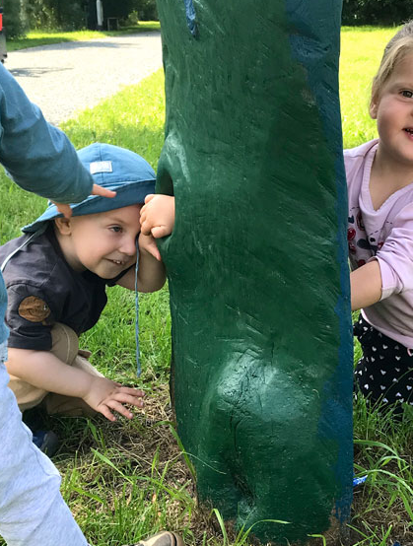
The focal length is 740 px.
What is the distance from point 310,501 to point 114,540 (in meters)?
0.51

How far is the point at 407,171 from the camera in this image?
2086 millimetres

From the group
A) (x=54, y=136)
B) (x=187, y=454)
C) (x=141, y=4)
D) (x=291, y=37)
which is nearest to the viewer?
(x=291, y=37)

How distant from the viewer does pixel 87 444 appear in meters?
2.29

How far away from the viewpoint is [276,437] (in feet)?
5.27

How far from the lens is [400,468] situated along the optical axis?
2.01 meters

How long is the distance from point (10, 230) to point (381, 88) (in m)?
2.28

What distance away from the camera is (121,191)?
80.4 inches

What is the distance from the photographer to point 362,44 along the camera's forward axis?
15.9 metres

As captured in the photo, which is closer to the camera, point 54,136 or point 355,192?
point 54,136

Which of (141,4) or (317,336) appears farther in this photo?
(141,4)

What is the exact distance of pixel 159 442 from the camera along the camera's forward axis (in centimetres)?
226

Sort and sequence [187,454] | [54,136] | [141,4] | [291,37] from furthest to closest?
[141,4], [187,454], [54,136], [291,37]

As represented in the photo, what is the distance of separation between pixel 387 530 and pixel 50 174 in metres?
1.14

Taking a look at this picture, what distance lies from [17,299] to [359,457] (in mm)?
1062

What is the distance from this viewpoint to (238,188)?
157 cm

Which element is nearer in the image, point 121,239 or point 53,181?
point 53,181

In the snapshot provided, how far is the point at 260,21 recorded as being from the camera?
1.39 meters

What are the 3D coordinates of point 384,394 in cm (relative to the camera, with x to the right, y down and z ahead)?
(57, 39, 237)

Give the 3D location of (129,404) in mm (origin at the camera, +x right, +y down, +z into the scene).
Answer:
(-226, 386, 2162)

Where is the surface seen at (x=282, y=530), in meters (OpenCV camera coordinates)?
(0.18, 0.59, 1.68)

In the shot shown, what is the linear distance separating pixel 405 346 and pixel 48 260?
1.10m

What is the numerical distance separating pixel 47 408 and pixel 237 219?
1.09 m
